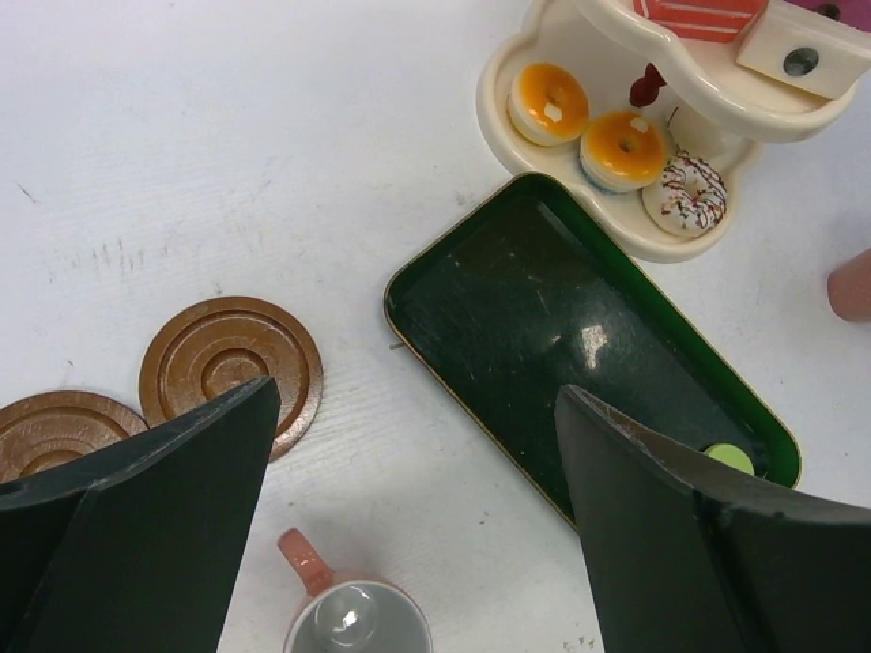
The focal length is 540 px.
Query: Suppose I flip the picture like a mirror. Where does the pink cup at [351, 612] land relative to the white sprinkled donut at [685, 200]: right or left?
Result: right
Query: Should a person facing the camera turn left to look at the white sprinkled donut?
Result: yes
